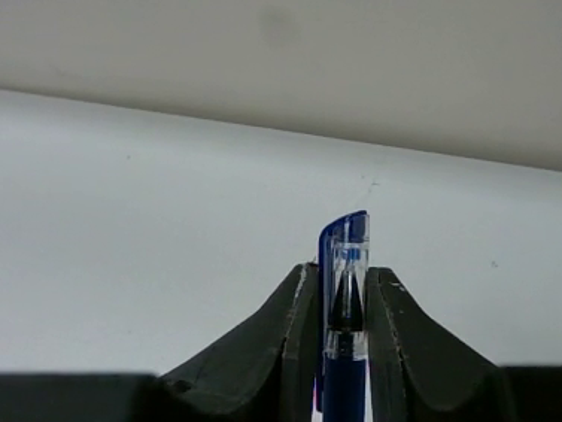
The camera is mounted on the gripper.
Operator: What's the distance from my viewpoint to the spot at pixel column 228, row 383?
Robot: Approximately 7.7 centimeters.
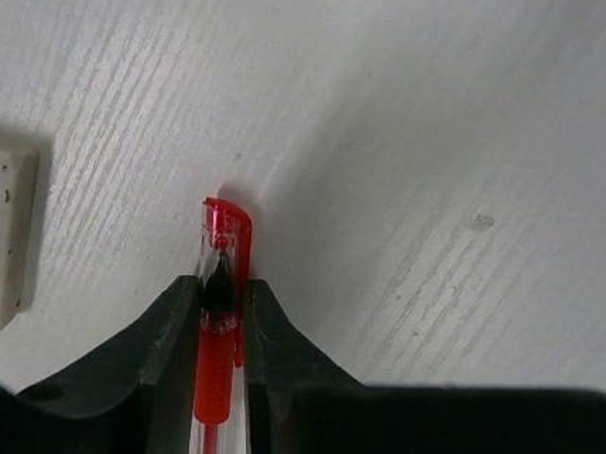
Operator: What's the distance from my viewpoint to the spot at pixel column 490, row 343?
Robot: Approximately 15.0 centimeters.
